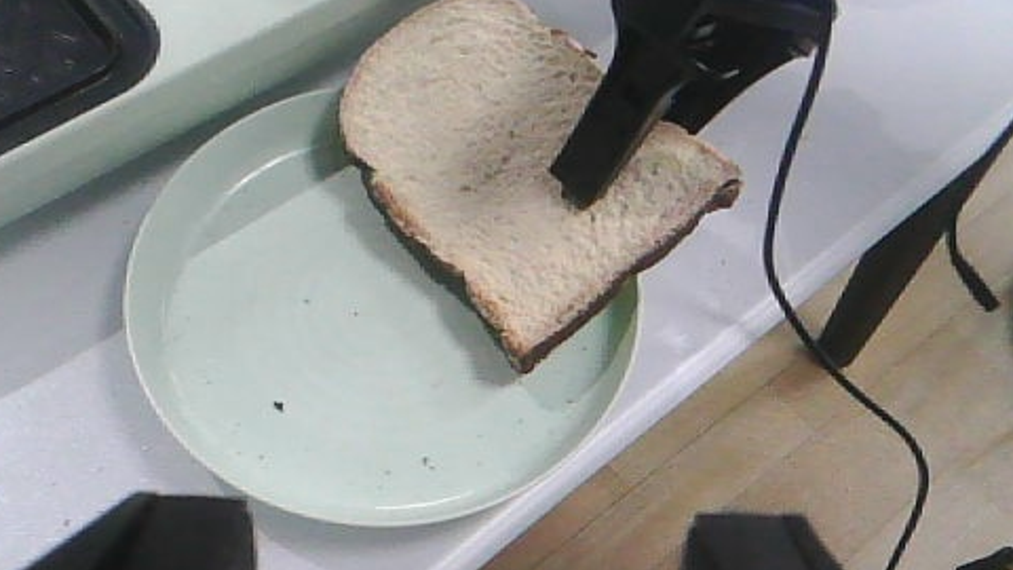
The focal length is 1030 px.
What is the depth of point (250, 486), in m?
0.340
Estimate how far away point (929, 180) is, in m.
0.443
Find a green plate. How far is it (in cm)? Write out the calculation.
Location: (311, 364)
Opposite edges: (155, 206), (556, 463)
Size in the image = √((556 − 155)² + (463 − 206)²) = 476 px
Real size ≈ 17.5 cm
Distance = focal length × real size ÷ size in the image = 1030 × 17.5 ÷ 476 = 37.9 cm
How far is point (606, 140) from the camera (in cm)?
35.0
